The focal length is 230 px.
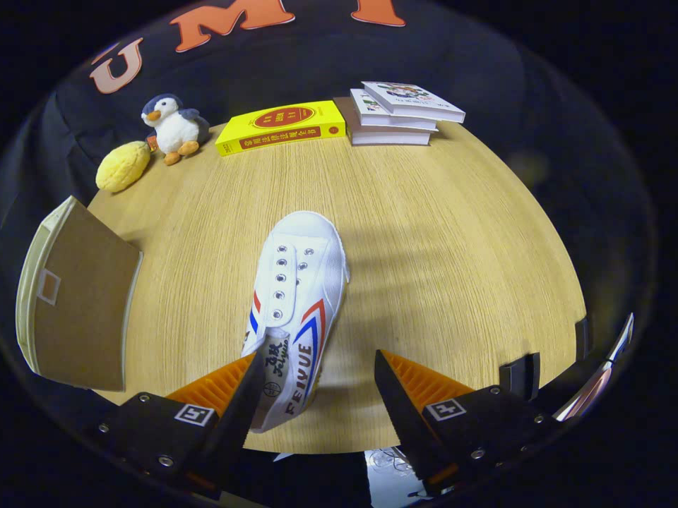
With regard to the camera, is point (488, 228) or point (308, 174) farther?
point (308, 174)

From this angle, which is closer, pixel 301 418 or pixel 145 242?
pixel 301 418

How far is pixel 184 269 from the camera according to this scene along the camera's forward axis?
0.253 m

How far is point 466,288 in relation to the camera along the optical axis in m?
0.229

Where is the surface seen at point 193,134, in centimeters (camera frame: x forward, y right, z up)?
(38.6, -32.0, 32.3)

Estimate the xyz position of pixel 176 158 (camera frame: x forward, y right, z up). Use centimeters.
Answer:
(39.5, -36.6, 26.3)

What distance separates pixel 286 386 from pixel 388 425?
4.62 inches

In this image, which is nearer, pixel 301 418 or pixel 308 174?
pixel 301 418

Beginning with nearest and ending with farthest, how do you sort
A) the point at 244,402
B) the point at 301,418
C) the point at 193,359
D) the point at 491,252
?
the point at 244,402 → the point at 301,418 → the point at 193,359 → the point at 491,252

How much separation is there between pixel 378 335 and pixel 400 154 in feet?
1.105

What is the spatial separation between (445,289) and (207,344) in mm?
265

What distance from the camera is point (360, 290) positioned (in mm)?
233

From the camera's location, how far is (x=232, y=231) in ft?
0.928

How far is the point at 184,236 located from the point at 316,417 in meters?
0.315

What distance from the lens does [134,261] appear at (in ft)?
0.815

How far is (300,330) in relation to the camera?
165 mm

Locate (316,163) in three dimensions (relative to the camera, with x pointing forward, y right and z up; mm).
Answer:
(353, -34, 171)

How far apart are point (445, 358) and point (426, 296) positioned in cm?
7.6

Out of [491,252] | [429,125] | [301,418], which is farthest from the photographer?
[429,125]

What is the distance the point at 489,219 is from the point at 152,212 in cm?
56.6

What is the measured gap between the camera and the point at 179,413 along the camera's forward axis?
5.2 centimetres

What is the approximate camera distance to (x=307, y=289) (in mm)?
185

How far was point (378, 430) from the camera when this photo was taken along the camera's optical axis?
154 millimetres
